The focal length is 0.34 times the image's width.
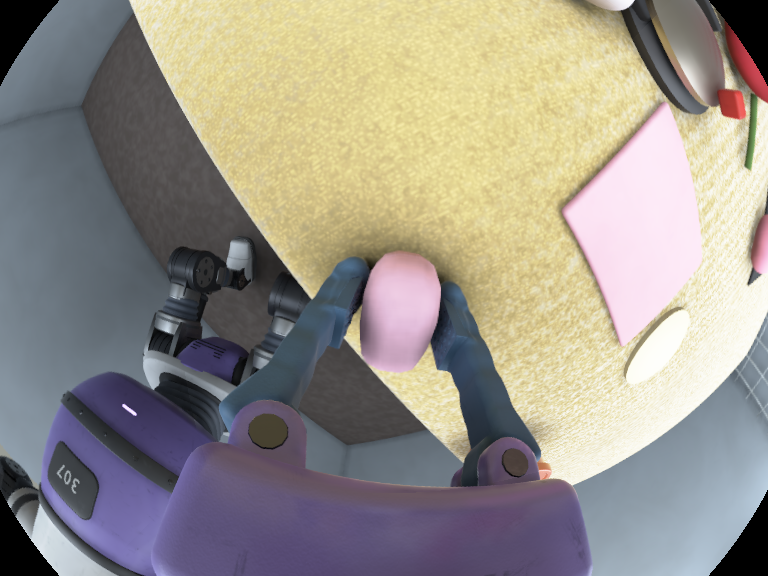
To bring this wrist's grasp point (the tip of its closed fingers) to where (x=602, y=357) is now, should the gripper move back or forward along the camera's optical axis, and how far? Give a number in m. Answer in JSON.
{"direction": "forward", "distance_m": 0.029}

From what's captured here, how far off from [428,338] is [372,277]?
0.109 ft

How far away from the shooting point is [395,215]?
0.12m

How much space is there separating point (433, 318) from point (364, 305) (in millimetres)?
28

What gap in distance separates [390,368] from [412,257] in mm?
47

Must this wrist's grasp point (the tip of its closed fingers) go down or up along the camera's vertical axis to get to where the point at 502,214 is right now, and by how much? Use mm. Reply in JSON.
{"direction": "up", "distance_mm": 39}

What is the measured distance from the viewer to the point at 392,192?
115 mm

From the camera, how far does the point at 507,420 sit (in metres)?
0.07

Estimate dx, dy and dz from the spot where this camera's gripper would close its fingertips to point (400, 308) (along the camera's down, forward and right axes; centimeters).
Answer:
(0.4, -4.4, -0.1)

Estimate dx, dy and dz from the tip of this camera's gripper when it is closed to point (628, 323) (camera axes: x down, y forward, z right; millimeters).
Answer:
(24, 2, 182)

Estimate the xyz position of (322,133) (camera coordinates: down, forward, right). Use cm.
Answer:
(-6.9, 10.1, -2.8)

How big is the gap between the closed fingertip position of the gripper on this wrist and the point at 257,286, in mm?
1056

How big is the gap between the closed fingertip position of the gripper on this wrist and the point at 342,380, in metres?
1.29

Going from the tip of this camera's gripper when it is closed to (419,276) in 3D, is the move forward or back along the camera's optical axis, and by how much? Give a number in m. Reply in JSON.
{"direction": "back", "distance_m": 0.040}

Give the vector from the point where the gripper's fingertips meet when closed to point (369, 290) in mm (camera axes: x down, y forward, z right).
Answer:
(-2, -34, -13)

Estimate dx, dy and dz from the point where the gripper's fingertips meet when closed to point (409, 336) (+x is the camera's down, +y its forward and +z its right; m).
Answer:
(0.014, -0.041, 0.002)

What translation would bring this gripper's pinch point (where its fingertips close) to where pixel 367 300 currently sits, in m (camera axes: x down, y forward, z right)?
(0.001, -0.035, -0.013)

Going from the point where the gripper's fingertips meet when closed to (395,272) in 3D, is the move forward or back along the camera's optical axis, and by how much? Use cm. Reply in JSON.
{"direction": "back", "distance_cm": 4.0}

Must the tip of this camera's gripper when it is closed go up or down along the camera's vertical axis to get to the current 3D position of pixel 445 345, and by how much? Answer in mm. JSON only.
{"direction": "down", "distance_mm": 21}

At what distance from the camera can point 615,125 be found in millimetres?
81
